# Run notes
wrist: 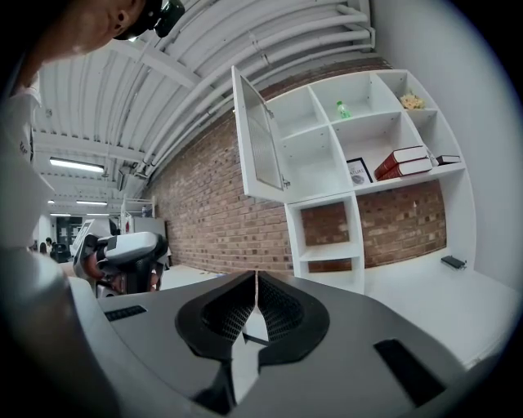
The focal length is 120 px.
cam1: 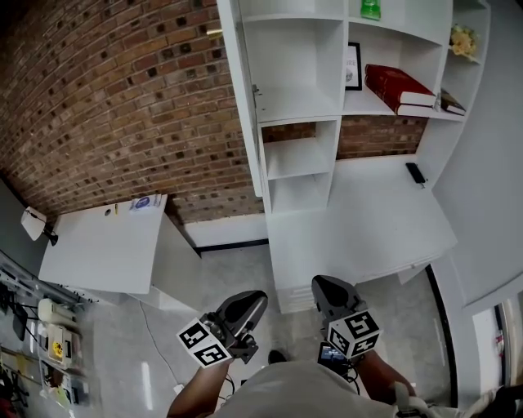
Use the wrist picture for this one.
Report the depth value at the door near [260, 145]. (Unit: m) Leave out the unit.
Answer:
0.41
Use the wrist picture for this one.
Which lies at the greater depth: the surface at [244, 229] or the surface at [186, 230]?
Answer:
surface at [186, 230]
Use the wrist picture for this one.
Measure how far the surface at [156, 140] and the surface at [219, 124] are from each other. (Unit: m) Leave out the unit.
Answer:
0.95
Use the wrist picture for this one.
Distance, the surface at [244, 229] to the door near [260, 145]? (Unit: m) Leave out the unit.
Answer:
0.75
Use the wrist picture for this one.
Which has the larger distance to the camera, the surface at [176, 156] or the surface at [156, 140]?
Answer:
surface at [176, 156]
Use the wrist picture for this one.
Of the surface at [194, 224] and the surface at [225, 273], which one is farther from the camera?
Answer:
surface at [194, 224]
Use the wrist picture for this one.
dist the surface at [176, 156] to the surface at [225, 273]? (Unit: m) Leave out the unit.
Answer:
1.98
